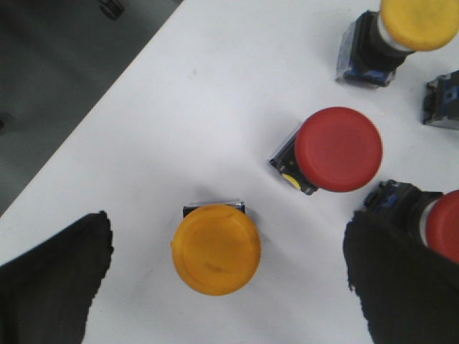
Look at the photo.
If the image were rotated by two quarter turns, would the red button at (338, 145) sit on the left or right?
left
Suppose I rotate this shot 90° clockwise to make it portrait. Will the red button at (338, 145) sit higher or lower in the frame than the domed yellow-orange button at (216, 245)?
lower
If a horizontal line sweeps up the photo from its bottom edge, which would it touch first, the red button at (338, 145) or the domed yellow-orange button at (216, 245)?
the domed yellow-orange button
